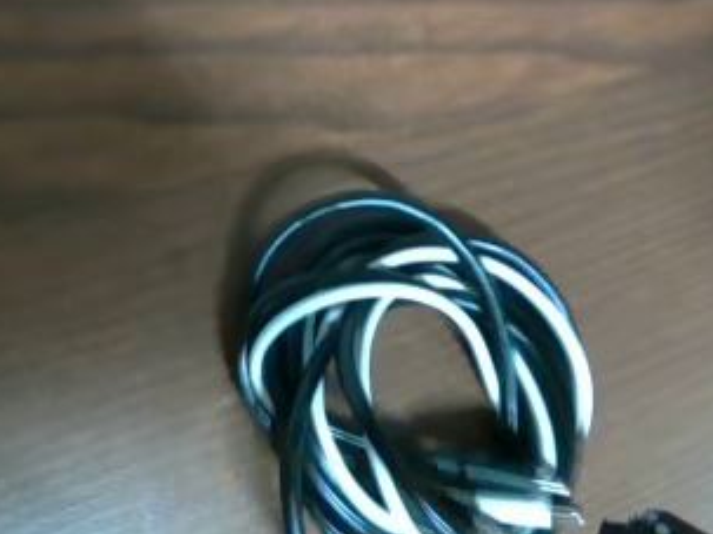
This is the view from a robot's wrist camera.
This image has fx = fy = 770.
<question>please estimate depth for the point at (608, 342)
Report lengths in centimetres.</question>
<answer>I'd estimate 23.4 centimetres.</answer>
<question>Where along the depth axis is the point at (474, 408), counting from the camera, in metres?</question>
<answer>About 0.210 metres.</answer>
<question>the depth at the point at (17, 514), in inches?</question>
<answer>About 6.1 inches from the camera.</answer>
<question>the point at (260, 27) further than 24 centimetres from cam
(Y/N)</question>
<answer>N</answer>
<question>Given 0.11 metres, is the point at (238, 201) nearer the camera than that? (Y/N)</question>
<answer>N</answer>
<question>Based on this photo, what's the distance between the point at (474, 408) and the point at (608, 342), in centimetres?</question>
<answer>I'd say 5.2 centimetres.</answer>
